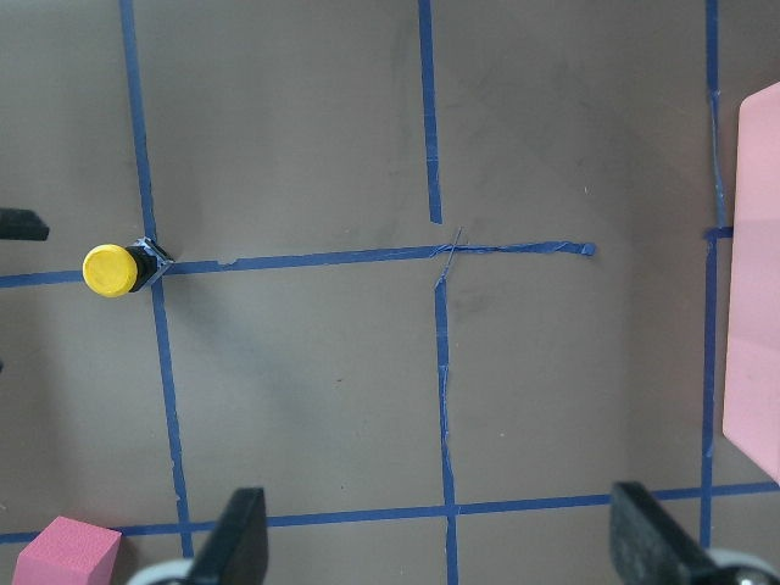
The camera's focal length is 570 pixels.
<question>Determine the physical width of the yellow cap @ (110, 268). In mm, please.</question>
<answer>38 mm.</answer>
